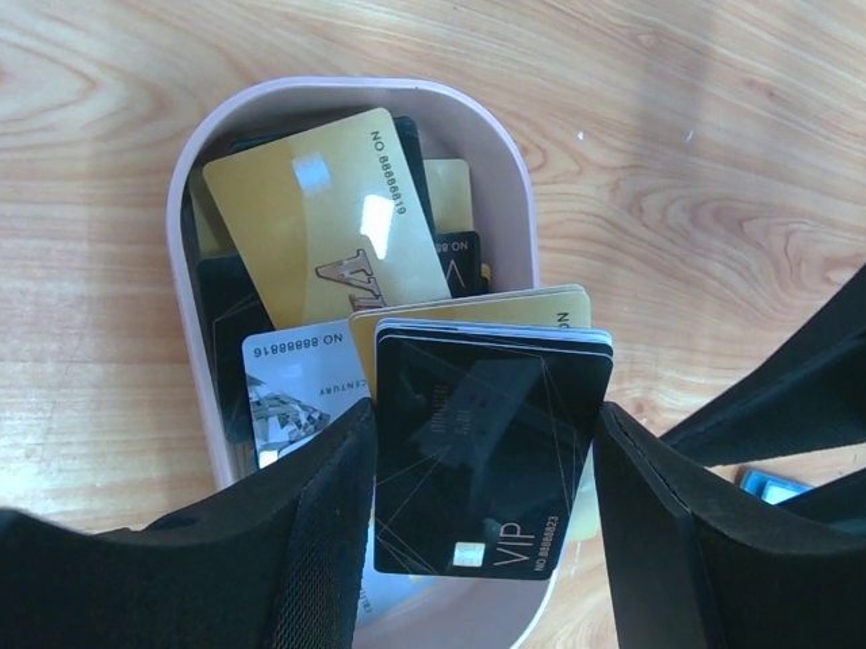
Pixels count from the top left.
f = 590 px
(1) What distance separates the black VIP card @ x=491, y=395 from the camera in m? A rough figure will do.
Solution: Roughly 0.14 m.
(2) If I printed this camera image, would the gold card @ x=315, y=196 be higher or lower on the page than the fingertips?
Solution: In the camera image, the gold card @ x=315, y=196 appears higher than the fingertips.
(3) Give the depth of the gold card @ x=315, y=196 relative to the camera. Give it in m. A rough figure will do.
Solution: Approximately 0.16 m.
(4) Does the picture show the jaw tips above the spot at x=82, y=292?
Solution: No.
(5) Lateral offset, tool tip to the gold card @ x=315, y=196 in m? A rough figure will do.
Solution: Something like 0.05 m left.
